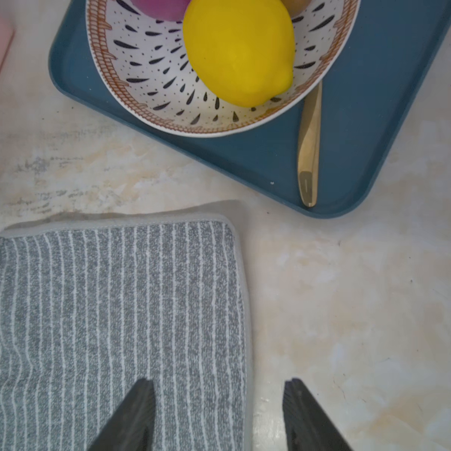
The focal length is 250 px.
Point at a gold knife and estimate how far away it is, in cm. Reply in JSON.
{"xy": [310, 129], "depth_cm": 20.1}
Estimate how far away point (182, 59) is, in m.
0.214
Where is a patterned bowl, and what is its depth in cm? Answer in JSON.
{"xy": [144, 68], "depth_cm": 21.5}
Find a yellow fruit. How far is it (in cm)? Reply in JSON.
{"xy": [237, 33], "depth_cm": 15.5}
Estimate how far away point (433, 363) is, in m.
0.186
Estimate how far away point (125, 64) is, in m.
0.210
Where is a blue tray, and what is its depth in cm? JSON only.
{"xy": [372, 80], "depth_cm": 20.2}
